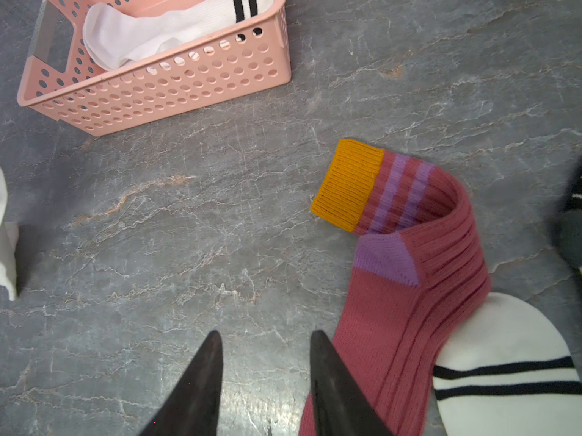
I want to point straight at the white sock at pixel (121, 39). In my camera view, up or down?
=> up
how should the end effector move to reach the pink basket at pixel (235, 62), relative to itself
Answer in inches.
=> left: 1.1 inches, then up: 3.6 inches, then forward: 8.0 inches
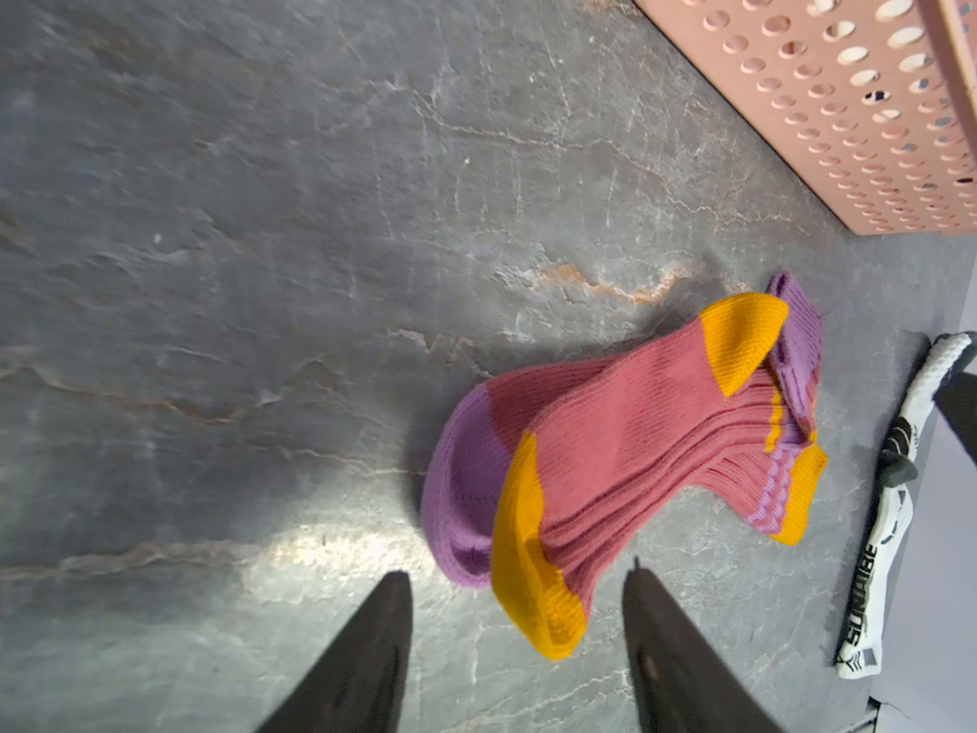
I want to point straight at the pink basket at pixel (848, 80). In my camera view, up or down?
=> up
